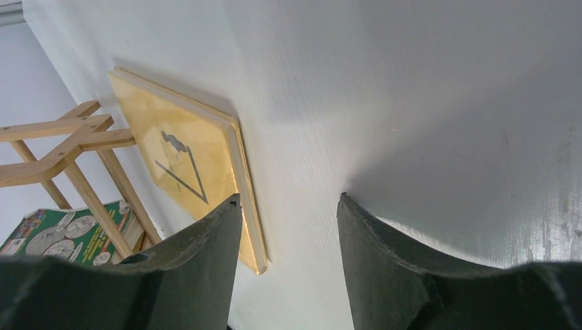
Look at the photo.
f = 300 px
Where along the depth axis is pixel (503, 101), counting from the camera? A rough figure will do.
Roughly 3 inches.
How far from the camera would you say pixel (355, 268) is? A rough figure will do.
Roughly 4 inches.
Give the depth of pixel (284, 118) relative to the camera. A rough figure will do.
Roughly 6 inches.
Which is at less depth: pixel (451, 241) or pixel (119, 51)?
Pixel (451, 241).
does pixel (198, 168) sit further than 4.7 inches away from the lens
Write 1 for yes and 0 for no.
1
I'd like the distance from the camera to pixel (429, 140). A rough figure will do.
Roughly 4 inches.
